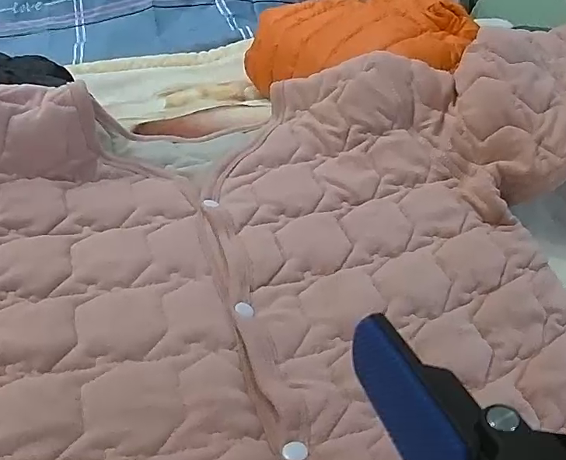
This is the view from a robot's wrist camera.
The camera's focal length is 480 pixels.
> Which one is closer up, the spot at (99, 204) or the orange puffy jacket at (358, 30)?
The spot at (99, 204) is closer.
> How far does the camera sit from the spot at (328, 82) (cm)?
Somewhere near 42.3 cm.
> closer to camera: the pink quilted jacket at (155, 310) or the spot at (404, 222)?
The pink quilted jacket at (155, 310) is closer.
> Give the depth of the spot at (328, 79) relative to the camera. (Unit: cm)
Roughly 42.4 cm.
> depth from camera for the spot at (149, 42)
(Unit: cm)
It's 85.8 cm away.
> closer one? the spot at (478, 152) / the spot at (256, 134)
It looks like the spot at (478, 152) is nearer.
